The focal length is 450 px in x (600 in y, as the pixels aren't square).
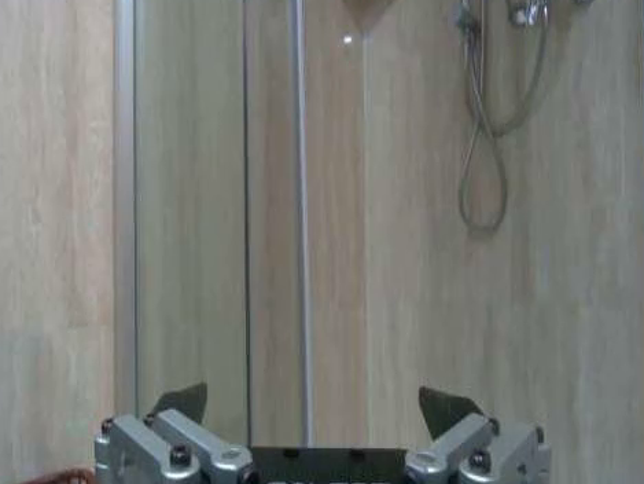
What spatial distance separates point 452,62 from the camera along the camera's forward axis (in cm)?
134.6

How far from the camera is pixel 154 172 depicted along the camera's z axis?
0.85 m

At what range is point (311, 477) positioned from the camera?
0.13 m

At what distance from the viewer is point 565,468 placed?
112.7 centimetres

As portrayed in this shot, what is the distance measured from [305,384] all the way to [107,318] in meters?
0.48

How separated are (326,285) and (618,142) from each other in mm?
780

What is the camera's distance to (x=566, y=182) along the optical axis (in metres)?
1.15

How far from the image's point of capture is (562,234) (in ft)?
3.78

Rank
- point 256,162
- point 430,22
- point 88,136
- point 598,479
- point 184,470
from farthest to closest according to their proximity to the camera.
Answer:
1. point 430,22
2. point 598,479
3. point 88,136
4. point 256,162
5. point 184,470

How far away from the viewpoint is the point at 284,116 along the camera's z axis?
0.65 metres

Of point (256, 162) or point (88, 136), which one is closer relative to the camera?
point (256, 162)

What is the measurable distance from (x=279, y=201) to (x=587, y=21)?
3.008 ft

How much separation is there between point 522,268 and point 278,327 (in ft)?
2.67

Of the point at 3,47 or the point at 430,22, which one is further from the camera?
the point at 430,22

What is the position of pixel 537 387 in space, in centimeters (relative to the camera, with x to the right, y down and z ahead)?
(54.3, 27.5, 117.3)

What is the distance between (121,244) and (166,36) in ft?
1.05

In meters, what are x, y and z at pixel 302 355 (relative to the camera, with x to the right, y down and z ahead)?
(-0.028, 0.118, 0.627)

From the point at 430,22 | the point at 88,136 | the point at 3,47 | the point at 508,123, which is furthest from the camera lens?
the point at 430,22

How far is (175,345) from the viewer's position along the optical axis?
79.4 cm

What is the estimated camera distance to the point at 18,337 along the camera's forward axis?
0.76m

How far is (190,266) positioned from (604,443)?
98.8cm

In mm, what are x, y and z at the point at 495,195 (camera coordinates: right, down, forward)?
(468, -94, 1258)

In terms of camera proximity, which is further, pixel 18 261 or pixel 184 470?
pixel 18 261
